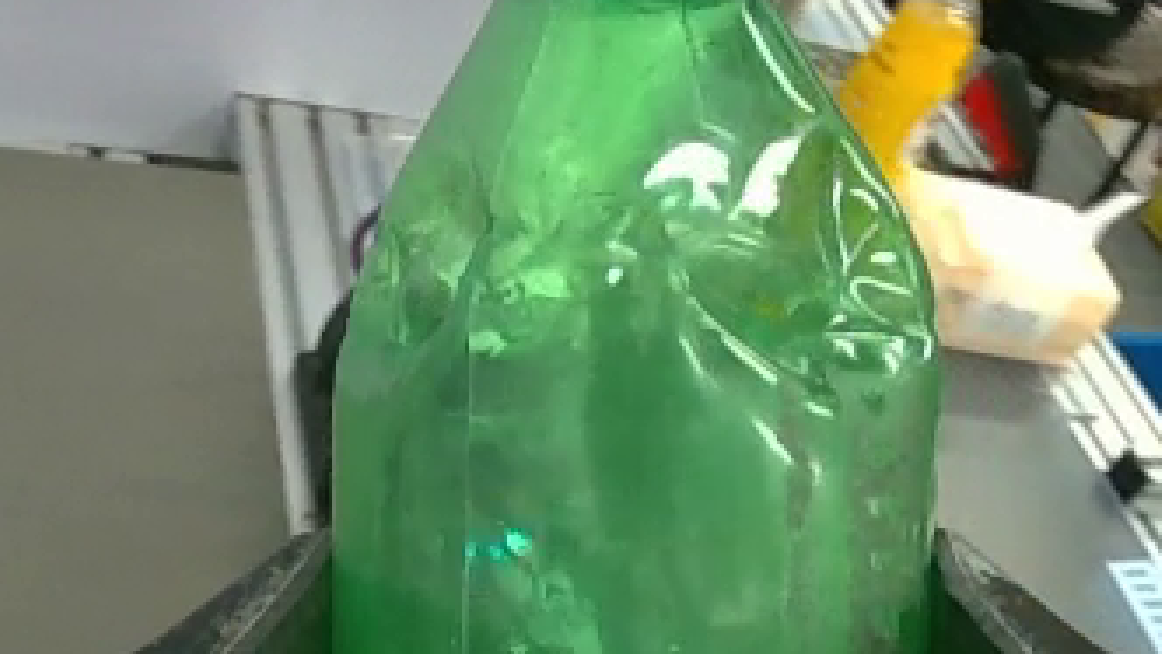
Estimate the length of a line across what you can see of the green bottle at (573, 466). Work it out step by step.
Real size ≈ 5.5 cm
Endpoints: (336, 466), (931, 468)
Size in the image = √((931 - 336)² + (468 - 466)²) = 595 px
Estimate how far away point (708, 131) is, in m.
0.120
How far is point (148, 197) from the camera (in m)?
0.724
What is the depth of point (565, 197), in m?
0.117
